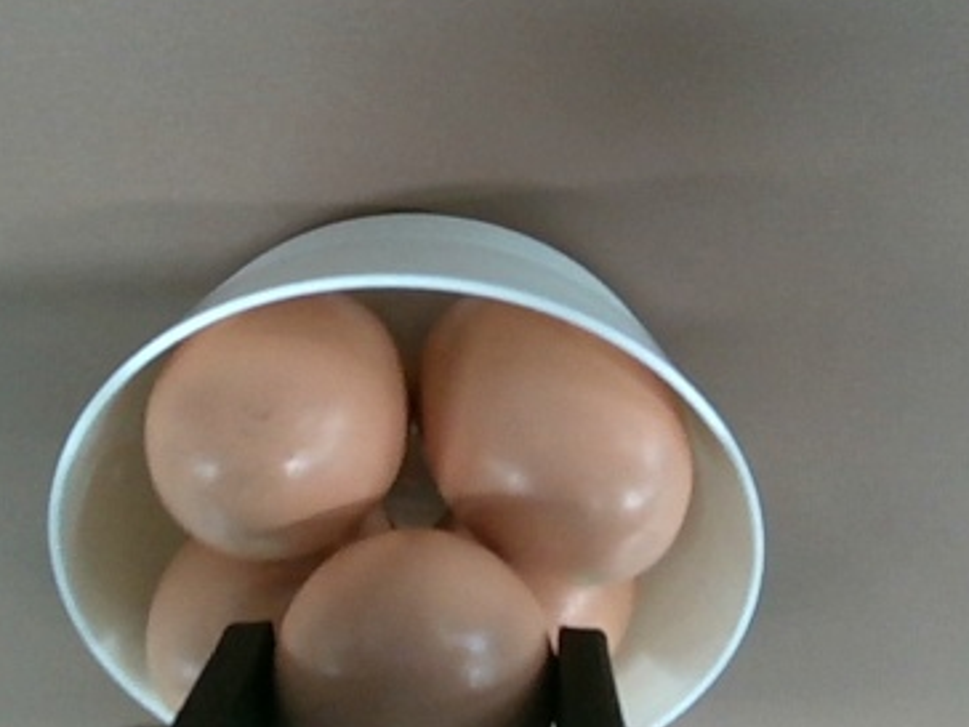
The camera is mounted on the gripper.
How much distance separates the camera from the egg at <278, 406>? 15.4 centimetres
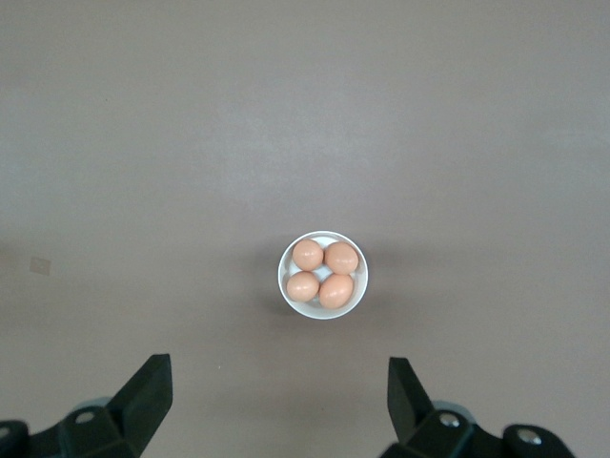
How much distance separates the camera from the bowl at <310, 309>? 50.2 centimetres
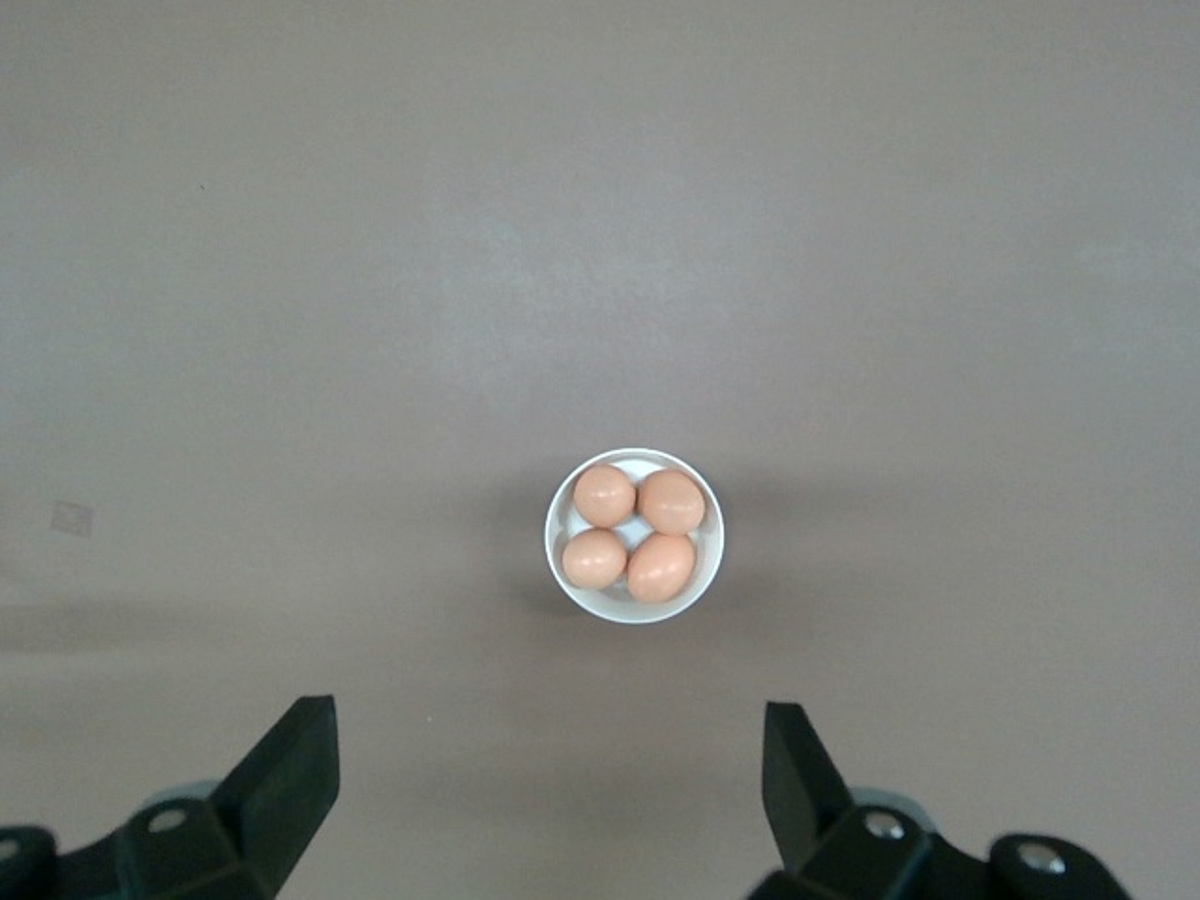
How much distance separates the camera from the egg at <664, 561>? 48.7 centimetres
